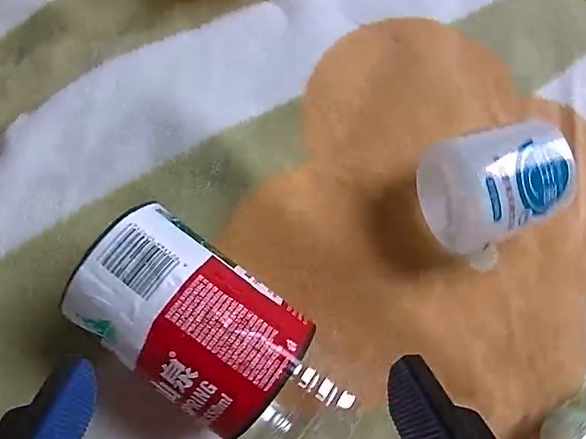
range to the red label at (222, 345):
15.0 cm.
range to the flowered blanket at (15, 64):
21.6 cm.
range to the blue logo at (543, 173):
18.7 cm.
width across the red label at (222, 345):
4.6 cm.
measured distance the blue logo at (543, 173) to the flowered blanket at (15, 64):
27.2 cm.
